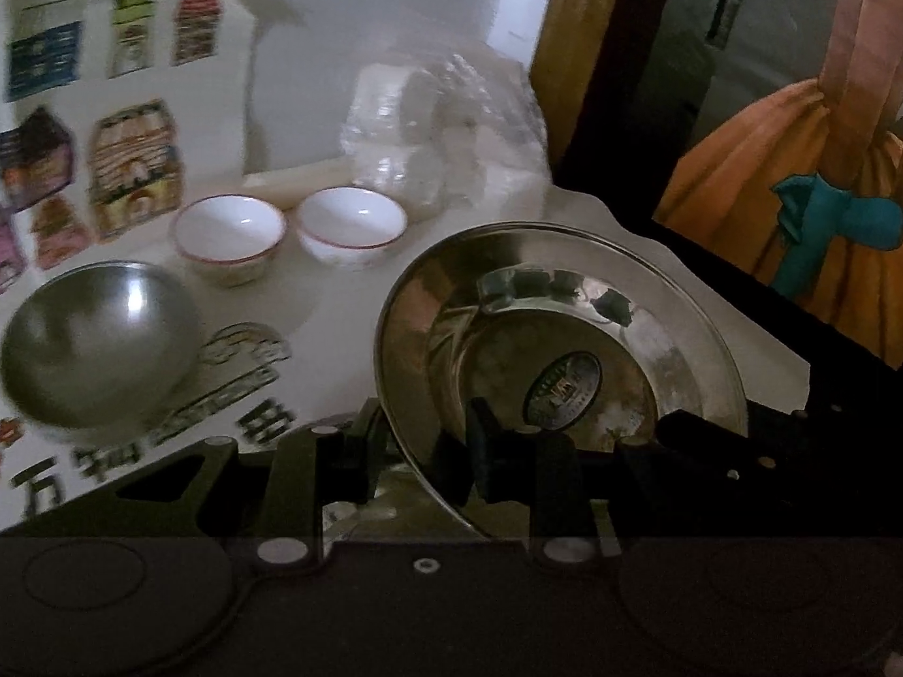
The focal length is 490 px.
The estimated width of the small bowl near column 347, row 227 is 8.2 centimetres.
The camera sees the steel bowl near column 93, row 354 at a depth of 23.5 centimetres.
From the steel bowl near column 93, row 354 to the small bowl near column 347, row 227 it is 22.6 centimetres.
